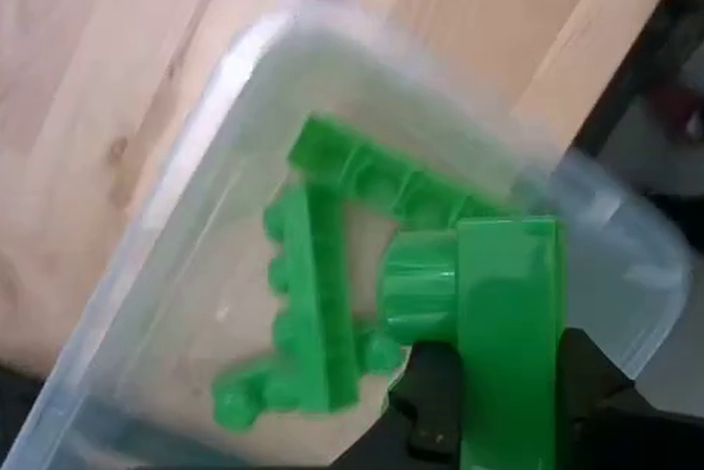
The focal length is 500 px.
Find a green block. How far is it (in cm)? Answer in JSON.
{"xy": [418, 205], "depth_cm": 27.1}
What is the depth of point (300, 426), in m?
0.356
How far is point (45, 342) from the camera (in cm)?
31.8
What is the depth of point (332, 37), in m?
0.289
